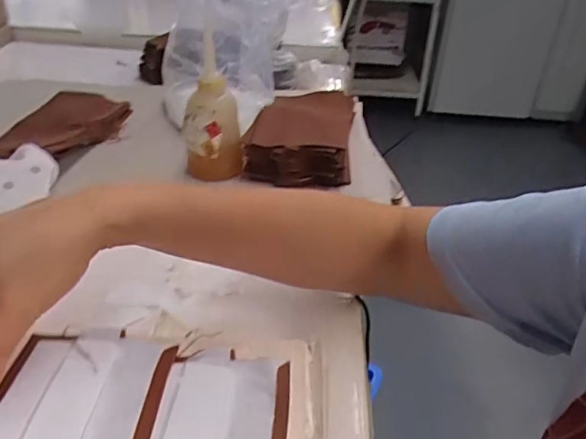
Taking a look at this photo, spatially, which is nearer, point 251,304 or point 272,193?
point 272,193

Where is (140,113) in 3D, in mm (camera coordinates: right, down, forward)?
(-218, -151, 746)

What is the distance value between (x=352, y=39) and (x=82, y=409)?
218.5 centimetres

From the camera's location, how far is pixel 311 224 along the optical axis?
0.376 meters

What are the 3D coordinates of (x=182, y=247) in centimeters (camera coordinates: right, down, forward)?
(-7.6, 1.9, 36.1)

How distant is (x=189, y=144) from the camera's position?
1.924 feet

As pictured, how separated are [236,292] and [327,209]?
0.129 m

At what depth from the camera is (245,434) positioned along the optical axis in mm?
316

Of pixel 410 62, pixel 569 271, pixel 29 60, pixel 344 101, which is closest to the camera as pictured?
pixel 569 271

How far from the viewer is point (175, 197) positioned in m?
0.337

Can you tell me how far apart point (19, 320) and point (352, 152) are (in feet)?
1.492

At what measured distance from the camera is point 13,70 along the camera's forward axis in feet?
3.282

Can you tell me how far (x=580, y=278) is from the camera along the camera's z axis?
0.934 feet

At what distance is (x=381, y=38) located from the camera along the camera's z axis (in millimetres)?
2521

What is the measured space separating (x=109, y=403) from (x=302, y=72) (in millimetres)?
682

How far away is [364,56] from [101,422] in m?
2.326

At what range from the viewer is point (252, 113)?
68.2 centimetres

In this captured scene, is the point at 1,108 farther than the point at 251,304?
Yes

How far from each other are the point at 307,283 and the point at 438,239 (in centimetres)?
10.6

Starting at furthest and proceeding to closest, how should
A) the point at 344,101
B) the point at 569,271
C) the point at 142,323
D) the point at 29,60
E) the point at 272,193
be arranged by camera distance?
the point at 29,60 > the point at 344,101 > the point at 142,323 > the point at 272,193 > the point at 569,271

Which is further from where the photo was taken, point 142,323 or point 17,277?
point 142,323

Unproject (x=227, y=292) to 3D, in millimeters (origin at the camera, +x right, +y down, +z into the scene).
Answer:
(-58, 64, 457)

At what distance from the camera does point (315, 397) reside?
0.342 m
